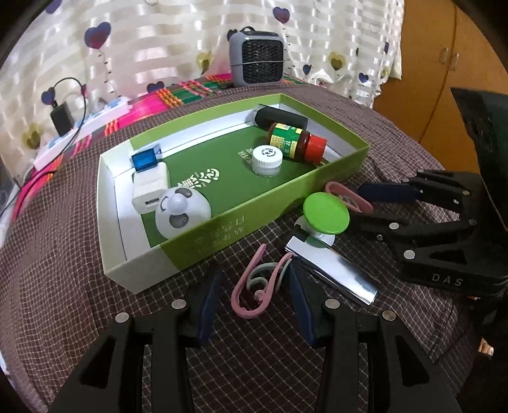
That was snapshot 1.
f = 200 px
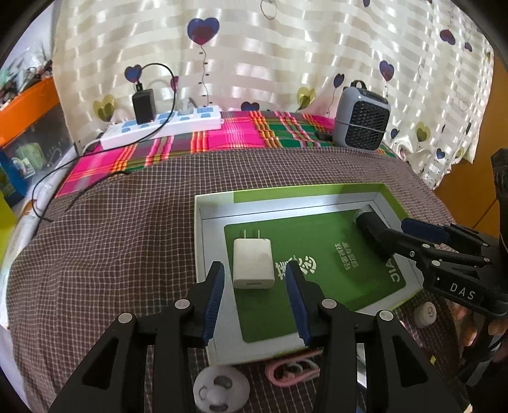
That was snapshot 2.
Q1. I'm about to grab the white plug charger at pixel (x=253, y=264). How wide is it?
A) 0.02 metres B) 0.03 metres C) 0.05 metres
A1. B

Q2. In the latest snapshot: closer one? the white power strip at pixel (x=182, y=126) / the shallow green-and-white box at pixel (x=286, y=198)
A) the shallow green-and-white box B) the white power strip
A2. A

